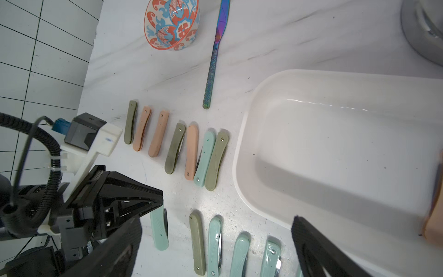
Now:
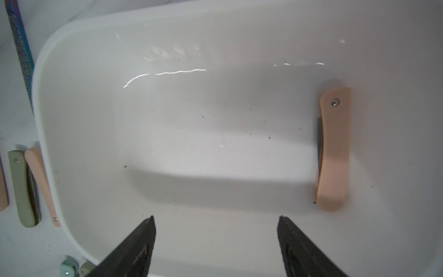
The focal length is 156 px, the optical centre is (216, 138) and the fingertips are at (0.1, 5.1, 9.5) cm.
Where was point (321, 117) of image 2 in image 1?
[441, 165]
